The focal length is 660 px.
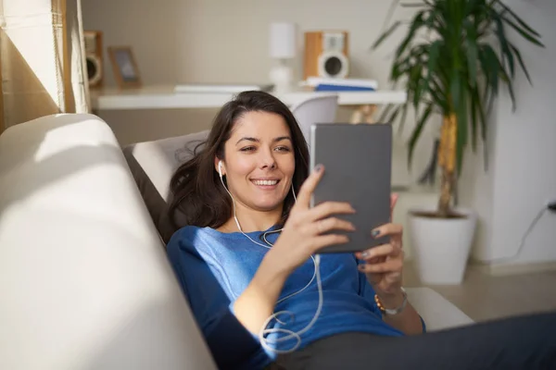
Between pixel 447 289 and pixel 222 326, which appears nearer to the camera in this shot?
pixel 222 326

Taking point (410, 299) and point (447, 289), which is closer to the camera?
point (410, 299)

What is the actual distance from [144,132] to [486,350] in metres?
2.69

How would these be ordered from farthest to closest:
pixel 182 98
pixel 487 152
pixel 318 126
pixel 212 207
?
pixel 487 152 → pixel 182 98 → pixel 212 207 → pixel 318 126

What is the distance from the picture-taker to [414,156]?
3896 mm

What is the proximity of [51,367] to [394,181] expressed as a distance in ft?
10.8

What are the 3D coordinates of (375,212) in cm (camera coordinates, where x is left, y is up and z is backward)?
(-16, -5, -110)

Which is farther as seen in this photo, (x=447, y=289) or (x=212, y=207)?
(x=447, y=289)

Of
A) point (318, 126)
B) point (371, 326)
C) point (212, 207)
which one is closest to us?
point (318, 126)

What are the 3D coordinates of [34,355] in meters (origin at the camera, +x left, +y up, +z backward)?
(0.30, -0.21, -0.80)

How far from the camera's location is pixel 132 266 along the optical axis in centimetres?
88

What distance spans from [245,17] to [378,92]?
96cm

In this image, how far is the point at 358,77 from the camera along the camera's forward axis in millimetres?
3729

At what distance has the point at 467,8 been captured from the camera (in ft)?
9.62

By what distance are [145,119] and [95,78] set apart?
444 millimetres

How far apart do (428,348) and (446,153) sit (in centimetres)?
227

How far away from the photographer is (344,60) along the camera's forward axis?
329 centimetres

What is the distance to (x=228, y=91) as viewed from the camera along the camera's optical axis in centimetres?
275

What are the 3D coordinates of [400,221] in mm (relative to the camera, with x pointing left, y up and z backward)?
(-658, -196, -3514)

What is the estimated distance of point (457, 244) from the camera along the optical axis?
10.2 ft

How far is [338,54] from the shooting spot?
10.8 feet

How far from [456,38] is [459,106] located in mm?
311

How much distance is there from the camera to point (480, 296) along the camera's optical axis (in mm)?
2992
